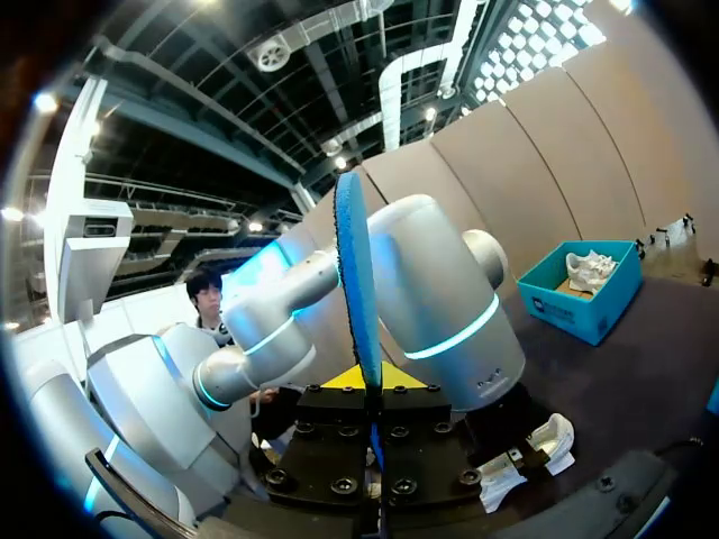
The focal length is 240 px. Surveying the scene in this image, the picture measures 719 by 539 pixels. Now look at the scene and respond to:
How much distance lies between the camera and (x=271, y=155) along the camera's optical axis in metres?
4.703

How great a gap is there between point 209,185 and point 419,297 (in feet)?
18.944

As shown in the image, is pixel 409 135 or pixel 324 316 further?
pixel 409 135

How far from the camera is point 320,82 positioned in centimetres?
310.3

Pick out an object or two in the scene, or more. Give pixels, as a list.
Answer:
- insole (353, 281)

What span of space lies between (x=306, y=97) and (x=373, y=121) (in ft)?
5.888

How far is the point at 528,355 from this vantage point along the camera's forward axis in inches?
22.17

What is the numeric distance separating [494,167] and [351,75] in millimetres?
3682

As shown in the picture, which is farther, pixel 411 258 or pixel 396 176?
pixel 396 176

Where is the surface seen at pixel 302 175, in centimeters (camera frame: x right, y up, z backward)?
(-199.3, 276.5, -587.2)

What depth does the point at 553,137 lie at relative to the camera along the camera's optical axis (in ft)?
4.168

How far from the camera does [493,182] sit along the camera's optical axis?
5.593 ft

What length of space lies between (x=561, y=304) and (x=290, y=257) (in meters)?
1.976

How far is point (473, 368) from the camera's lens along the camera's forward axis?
0.518 ft

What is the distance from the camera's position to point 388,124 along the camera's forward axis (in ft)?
15.824

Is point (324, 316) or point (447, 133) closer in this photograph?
point (447, 133)

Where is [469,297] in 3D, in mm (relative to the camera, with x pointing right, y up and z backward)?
(67, -15, -160)

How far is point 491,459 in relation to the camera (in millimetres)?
171
